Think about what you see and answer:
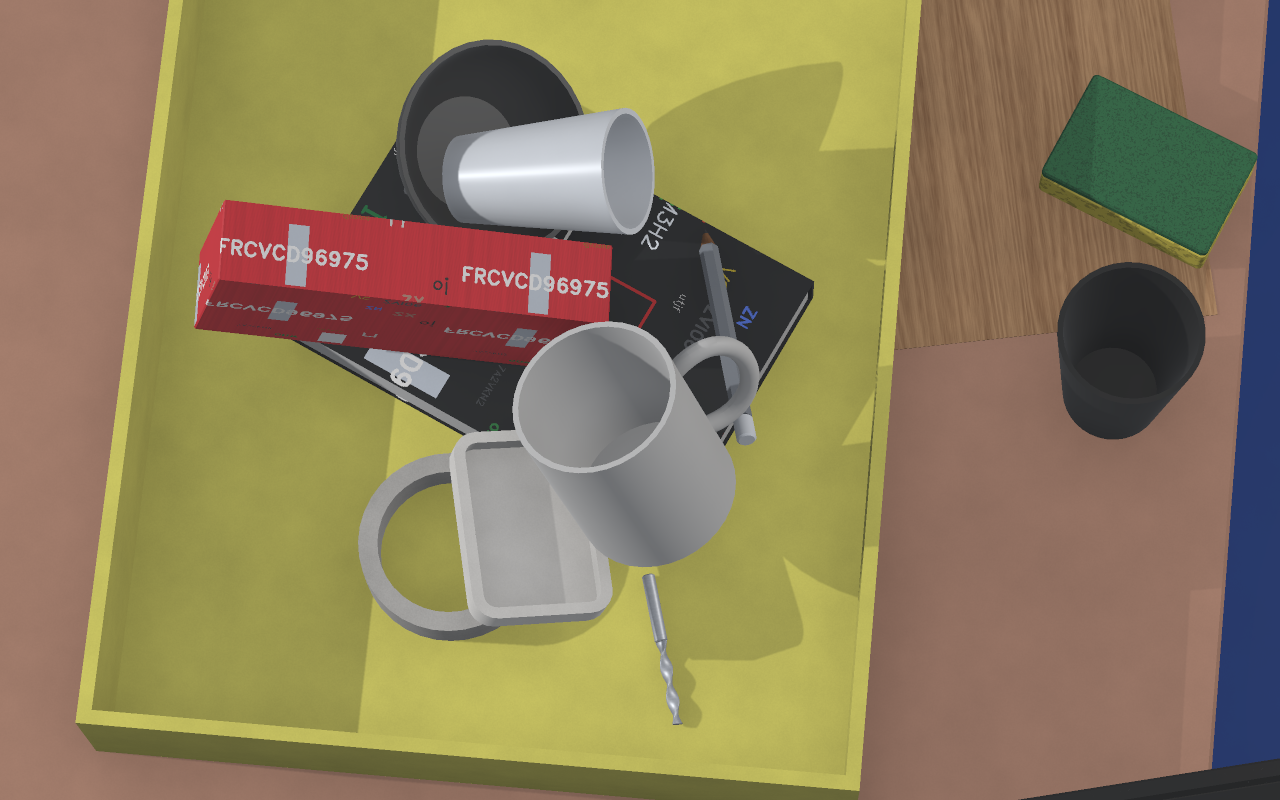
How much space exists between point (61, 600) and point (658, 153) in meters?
0.403

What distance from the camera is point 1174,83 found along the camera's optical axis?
231.1cm

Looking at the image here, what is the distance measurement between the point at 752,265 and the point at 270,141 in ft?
0.908

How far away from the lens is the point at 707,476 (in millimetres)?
2138

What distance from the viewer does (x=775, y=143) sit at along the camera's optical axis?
2304 mm

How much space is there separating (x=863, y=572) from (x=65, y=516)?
0.433m

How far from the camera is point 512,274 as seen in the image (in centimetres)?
215.1

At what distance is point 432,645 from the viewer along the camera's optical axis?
223.1 cm

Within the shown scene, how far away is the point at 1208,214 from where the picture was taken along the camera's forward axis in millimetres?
2259

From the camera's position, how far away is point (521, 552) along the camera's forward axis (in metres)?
2.194

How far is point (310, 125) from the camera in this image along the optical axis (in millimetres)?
2311

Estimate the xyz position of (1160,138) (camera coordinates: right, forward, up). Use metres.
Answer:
(0.280, 2.271, 0.141)

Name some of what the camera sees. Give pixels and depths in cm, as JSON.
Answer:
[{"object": "pencil", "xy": [724, 329], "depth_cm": 221.2}, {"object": "mug", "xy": [609, 415], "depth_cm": 219.1}]

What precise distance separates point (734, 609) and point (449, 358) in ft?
0.661

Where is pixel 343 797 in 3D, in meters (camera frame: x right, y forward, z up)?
(-0.155, 2.213, -0.208)
